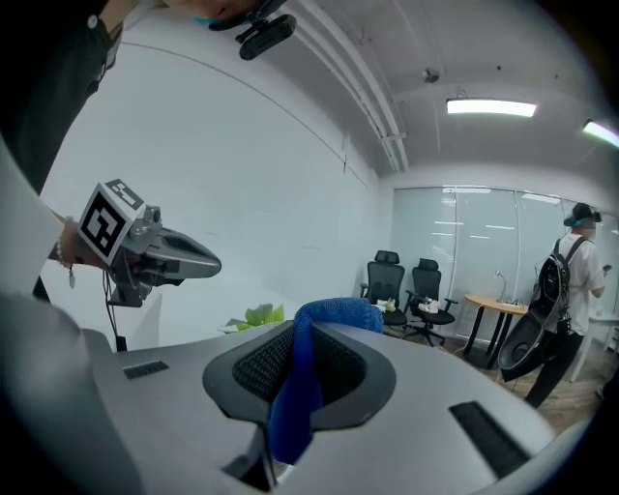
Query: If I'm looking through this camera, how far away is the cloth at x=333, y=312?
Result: The camera is 10.1 centimetres from the cloth at x=333, y=312.
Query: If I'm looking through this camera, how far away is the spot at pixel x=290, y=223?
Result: The camera is 111.2 centimetres from the spot at pixel x=290, y=223.
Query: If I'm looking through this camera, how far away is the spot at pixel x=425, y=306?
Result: The camera is 163.3 centimetres from the spot at pixel x=425, y=306.
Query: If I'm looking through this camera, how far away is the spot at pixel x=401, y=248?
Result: The camera is 226.2 centimetres from the spot at pixel x=401, y=248.
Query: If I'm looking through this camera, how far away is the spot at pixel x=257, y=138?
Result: The camera is 82.4 centimetres from the spot at pixel x=257, y=138.
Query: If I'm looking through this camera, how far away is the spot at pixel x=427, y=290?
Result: The camera is 177.1 centimetres from the spot at pixel x=427, y=290.
